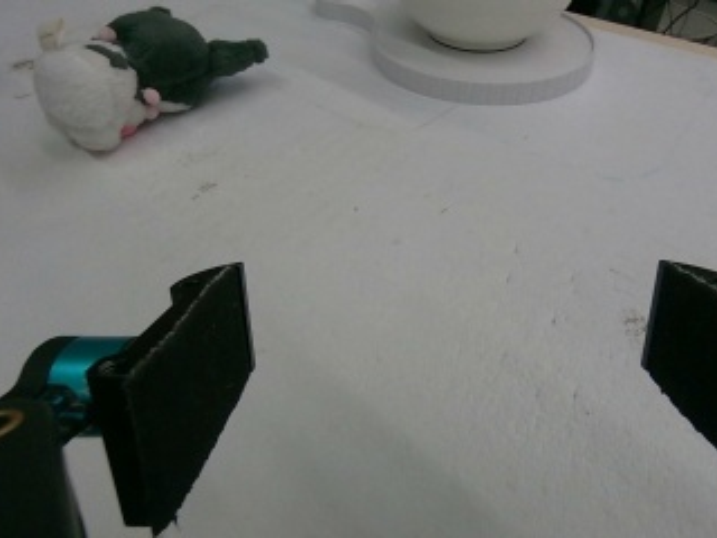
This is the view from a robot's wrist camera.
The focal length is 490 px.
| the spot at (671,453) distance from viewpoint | 14.5 centimetres |
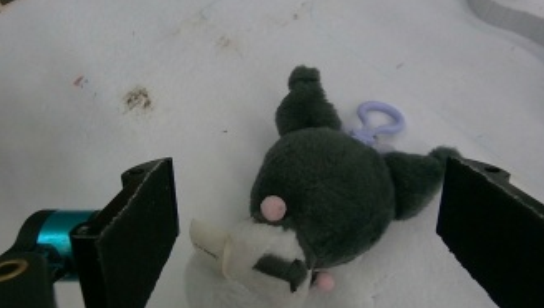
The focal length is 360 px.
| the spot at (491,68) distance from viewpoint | 21.7 centimetres |
